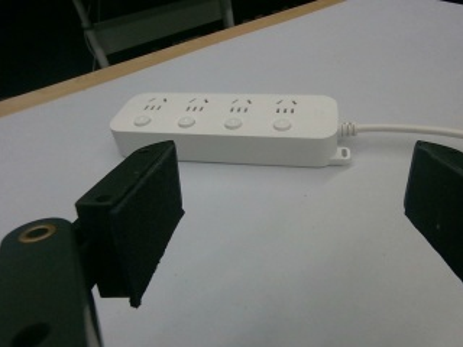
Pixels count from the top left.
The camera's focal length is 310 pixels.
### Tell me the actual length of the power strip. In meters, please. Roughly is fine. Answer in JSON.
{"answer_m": 0.20}

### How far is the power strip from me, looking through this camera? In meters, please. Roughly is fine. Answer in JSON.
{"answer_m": 0.26}

